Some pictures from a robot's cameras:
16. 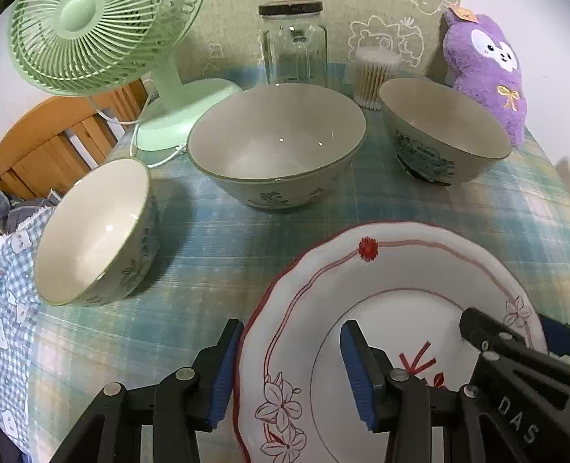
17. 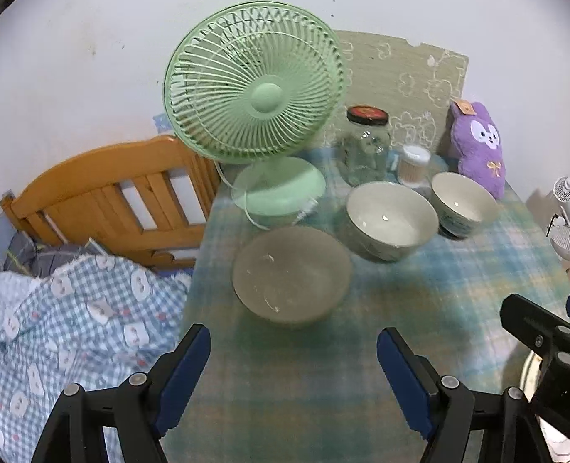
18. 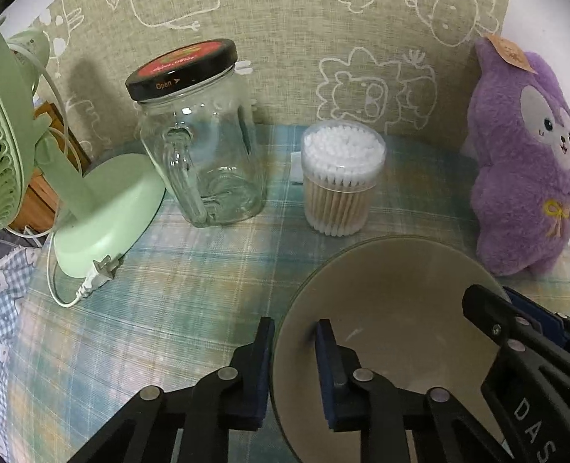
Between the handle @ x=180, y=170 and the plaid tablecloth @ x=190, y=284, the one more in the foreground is the handle.
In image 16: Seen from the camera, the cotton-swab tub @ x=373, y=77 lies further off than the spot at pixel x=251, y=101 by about 5 centimeters.
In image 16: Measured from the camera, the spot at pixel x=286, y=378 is 10 centimeters away.
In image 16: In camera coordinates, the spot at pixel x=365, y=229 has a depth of 13 centimeters.
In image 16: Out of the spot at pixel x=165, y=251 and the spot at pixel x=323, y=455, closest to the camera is the spot at pixel x=323, y=455.
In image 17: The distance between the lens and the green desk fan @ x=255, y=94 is 24 centimeters.
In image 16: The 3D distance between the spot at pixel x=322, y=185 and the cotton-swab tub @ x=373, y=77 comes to 20 centimeters.
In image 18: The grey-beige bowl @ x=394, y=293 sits 13 centimeters from the camera.
